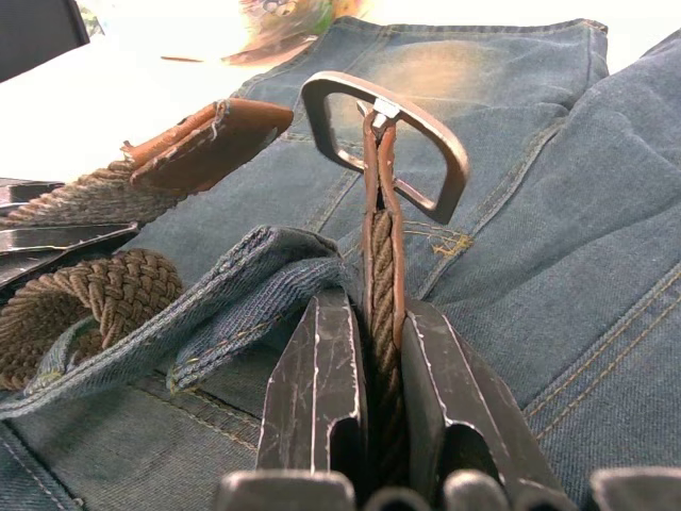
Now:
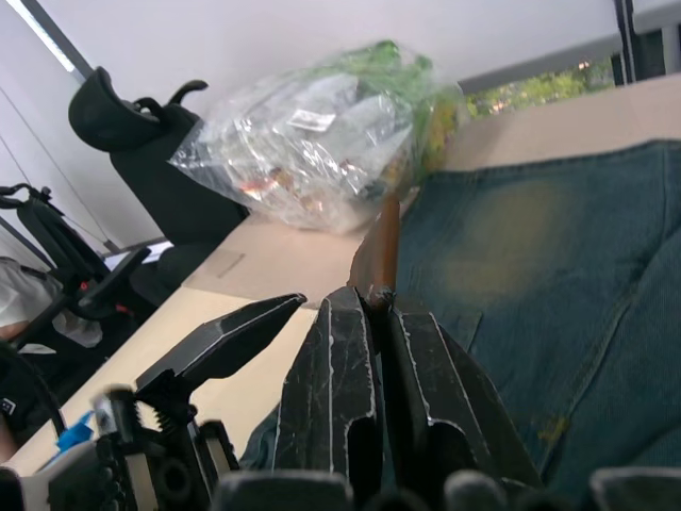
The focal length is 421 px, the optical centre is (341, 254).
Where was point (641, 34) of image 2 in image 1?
out of view
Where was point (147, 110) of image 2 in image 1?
out of view
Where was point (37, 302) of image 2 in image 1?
out of view
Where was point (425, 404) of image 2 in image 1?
on the gripper
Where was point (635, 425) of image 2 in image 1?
[553, 240]
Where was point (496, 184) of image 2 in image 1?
[411, 40]
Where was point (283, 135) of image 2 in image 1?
out of view
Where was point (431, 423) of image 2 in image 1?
on the gripper
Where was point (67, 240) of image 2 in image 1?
out of view
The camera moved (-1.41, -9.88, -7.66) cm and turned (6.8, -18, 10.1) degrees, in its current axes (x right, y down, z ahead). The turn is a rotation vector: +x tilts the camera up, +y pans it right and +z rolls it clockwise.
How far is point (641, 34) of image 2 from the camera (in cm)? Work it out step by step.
Same point in image 1: out of view, so can't triangulate
Estimated depth ≈ 54.5 cm
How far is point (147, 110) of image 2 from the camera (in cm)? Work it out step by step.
Same point in image 1: out of view, so can't triangulate
Estimated depth ≈ 90.3 cm
